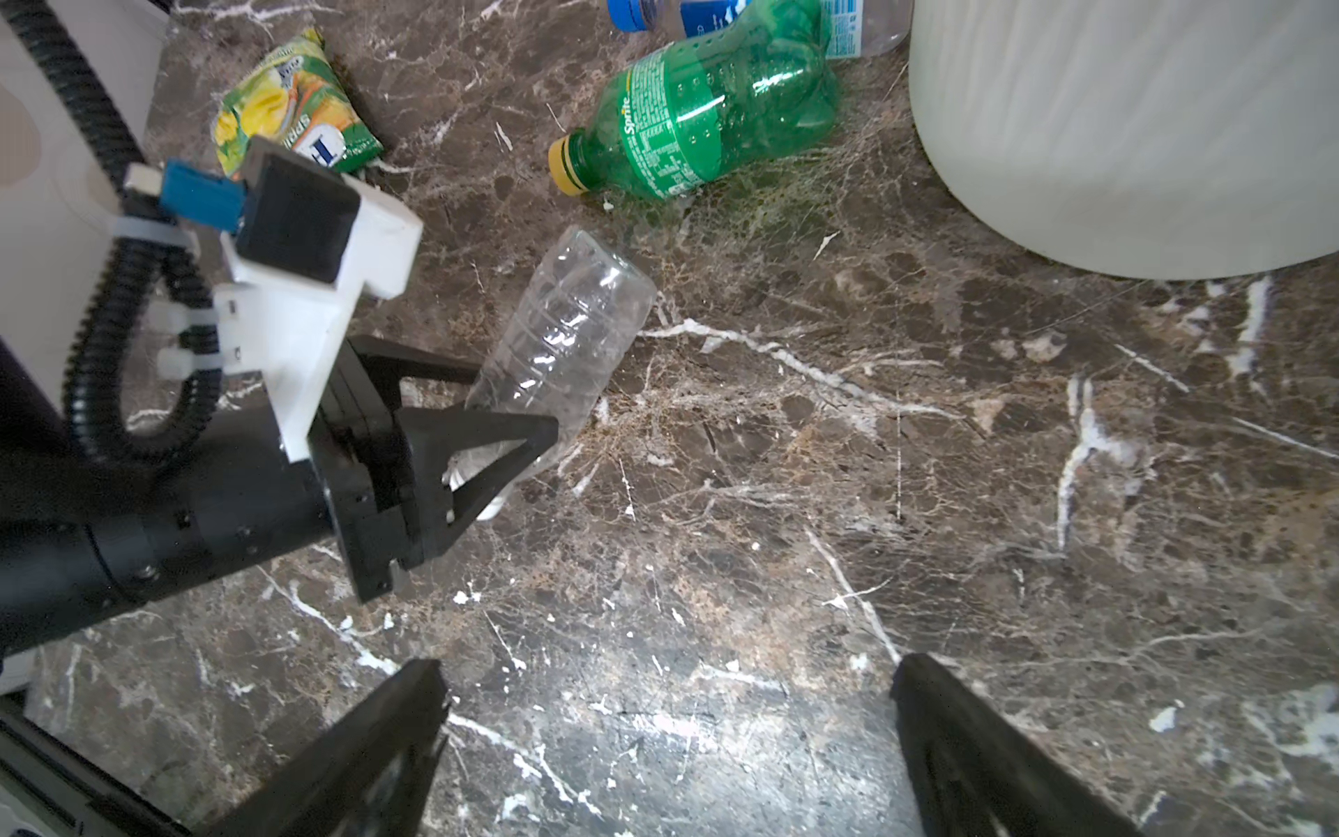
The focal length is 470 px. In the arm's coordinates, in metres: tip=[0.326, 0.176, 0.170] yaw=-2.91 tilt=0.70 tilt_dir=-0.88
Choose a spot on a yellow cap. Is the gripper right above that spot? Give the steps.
Yellow cap: at (564, 165)
Spot straight below the gripper: (772, 564)
Gap right in the image ≈ -0.108 m
Gap up in the image ≈ 0.213 m
Image right, in the arm's axes = (cos(yaw), sin(yaw)) = (cos(-2.91), sin(-2.91)) = (-0.973, -0.230)
Image up, in the arm's axes = (-sin(yaw), cos(yaw)) = (0.230, -0.973)
Move = gap right × image right + gap up × image up = -0.108 × (-0.973, -0.230) + 0.213 × (0.230, -0.973) = (0.154, -0.182) m
Target = tip + move = (0.326, 0.176) + (0.154, -0.182) = (0.480, -0.006) m
Distance to move = √(0.154² + (-0.182)²) = 0.238 m
Lined up (within 0.02 m)? 0.238 ≥ 0.02, so no
